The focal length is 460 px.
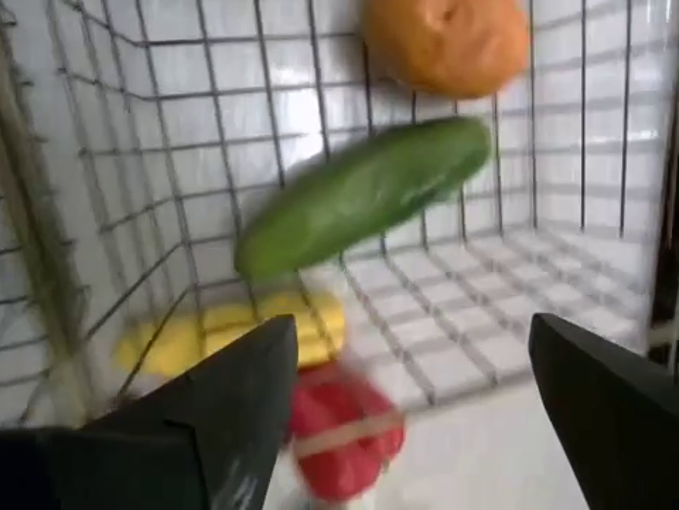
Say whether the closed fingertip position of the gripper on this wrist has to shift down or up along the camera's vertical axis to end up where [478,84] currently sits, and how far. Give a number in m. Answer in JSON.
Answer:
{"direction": "up", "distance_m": 0.102}

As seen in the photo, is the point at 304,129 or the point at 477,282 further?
the point at 477,282

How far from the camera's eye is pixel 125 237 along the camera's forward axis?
0.805ft

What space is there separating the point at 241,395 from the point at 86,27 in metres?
0.216

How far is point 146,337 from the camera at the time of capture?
0.789 feet

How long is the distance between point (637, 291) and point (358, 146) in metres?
0.269

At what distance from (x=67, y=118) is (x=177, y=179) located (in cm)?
5.6

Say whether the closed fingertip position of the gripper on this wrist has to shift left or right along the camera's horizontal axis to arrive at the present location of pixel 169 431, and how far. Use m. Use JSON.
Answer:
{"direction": "left", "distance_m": 0.040}

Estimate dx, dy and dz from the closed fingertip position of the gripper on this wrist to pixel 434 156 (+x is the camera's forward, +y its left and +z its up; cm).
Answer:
(12.2, -3.0, 6.9)

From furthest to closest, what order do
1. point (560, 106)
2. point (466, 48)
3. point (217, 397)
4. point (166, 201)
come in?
1. point (560, 106)
2. point (166, 201)
3. point (466, 48)
4. point (217, 397)

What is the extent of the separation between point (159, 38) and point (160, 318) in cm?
14.1

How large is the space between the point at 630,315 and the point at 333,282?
25.3 cm

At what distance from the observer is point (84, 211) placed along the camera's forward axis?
0.238m

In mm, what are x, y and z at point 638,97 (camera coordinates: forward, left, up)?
(310, -215, 114)

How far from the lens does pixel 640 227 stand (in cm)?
33.6

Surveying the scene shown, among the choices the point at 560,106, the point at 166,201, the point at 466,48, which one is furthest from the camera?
the point at 560,106

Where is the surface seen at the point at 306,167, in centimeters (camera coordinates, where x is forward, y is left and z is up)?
(26.0, 1.8, 4.9)

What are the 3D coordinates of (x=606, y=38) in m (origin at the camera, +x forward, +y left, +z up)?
(0.295, -0.181, 0.147)

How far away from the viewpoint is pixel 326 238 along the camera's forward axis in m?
0.225

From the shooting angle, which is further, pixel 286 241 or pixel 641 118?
pixel 641 118

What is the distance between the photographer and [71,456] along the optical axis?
39mm

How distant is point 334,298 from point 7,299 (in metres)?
0.164

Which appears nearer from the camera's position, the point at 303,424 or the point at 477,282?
the point at 303,424

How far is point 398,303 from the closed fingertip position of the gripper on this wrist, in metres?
0.189

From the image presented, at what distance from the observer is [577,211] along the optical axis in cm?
31.8

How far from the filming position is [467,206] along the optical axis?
29.3 centimetres

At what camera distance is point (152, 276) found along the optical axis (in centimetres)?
25.1
